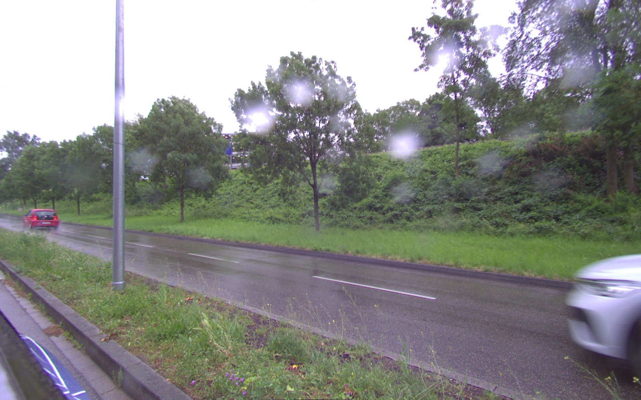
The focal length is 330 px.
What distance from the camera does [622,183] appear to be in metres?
14.4

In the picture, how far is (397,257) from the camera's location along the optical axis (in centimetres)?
1020

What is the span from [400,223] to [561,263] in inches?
381

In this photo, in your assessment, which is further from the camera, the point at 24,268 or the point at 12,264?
the point at 12,264

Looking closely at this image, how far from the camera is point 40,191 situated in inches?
2240

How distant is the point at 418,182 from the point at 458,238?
27.5 ft

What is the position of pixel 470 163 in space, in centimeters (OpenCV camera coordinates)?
(989, -220, 2128)

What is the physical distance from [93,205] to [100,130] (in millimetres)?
29105

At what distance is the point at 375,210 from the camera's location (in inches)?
827

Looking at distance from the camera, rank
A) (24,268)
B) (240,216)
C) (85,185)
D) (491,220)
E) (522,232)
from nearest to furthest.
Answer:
(24,268), (522,232), (491,220), (240,216), (85,185)

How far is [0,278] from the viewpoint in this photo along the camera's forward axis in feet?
22.4

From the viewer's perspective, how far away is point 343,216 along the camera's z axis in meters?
21.1

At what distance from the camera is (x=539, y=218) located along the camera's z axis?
14264 mm

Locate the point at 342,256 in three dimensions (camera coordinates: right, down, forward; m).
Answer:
(0.91, 1.87, 11.18)

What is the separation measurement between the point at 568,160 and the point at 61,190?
5404 cm

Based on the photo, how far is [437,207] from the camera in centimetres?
1794

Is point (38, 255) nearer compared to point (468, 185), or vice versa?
point (38, 255)

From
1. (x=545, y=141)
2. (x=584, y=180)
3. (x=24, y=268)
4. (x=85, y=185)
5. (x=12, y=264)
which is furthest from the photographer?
(x=85, y=185)

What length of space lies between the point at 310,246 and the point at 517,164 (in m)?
13.5

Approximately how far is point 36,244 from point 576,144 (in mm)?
24204

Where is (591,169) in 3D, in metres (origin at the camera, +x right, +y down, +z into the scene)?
(13.62, -1.40, 16.43)

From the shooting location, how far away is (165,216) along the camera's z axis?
34.1m

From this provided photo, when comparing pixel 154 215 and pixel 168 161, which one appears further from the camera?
pixel 154 215
